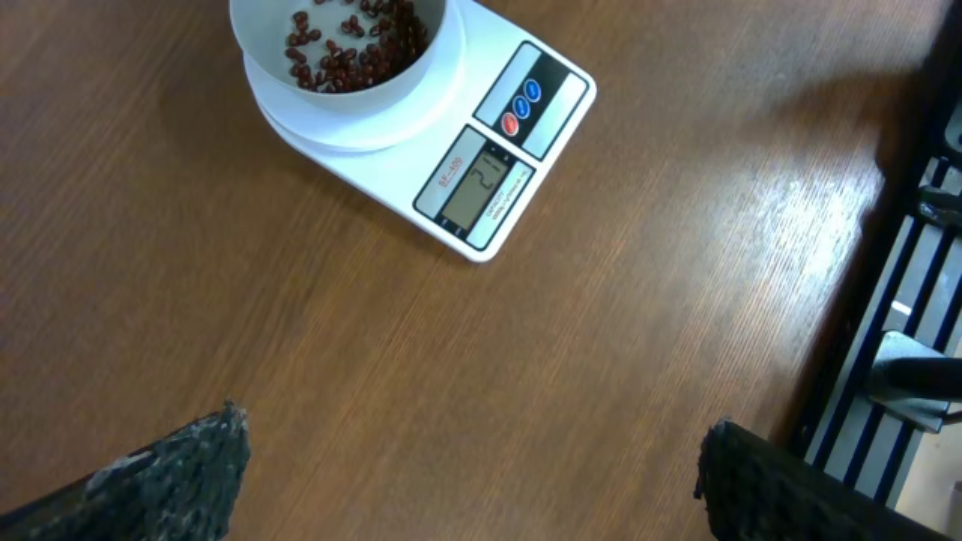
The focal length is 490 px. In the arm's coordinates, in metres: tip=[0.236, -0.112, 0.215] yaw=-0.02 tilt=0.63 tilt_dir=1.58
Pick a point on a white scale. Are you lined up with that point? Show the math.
White scale: pixel (450, 136)
Spot straight below the gripper: (486, 383)
Offset right in the image ≈ -0.025 m
Offset up in the image ≈ 0.161 m
Image right, in the arm's axes = (cos(yaw), sin(yaw)) = (cos(-0.02), sin(-0.02)) = (1.000, -0.020)
Image up, in the arm's axes = (-sin(yaw), cos(yaw)) = (0.020, 1.000)
Move = offset right · image right + offset up · image up = -0.025 · (1.000, -0.020) + 0.161 · (0.020, 1.000) = (-0.022, 0.162) m
Target = tip + move = (0.236, -0.112) + (-0.022, 0.162) = (0.214, 0.050) m
Length of the move = √((-0.022)² + 0.162²) = 0.163 m
Lined up (within 0.02 m)? 0.163 ≥ 0.02, so no
